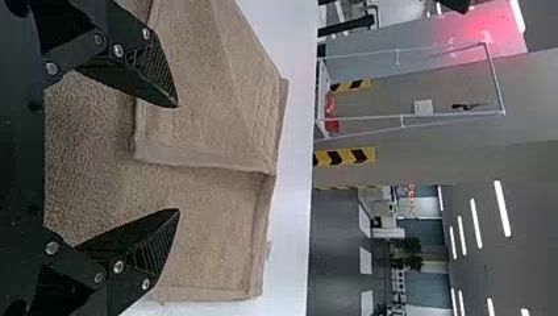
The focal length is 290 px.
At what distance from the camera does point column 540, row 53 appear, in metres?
1.92
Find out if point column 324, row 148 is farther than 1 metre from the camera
Yes
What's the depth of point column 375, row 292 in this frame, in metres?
7.92
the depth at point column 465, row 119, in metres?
1.88
